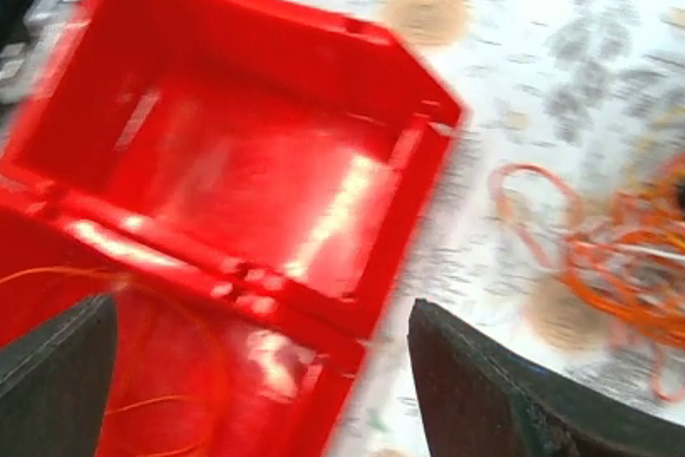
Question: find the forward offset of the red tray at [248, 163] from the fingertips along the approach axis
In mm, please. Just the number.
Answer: 172

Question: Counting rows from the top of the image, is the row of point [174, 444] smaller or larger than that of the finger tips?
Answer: larger

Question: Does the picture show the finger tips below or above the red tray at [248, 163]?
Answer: below

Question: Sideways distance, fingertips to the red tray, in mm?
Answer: left 10

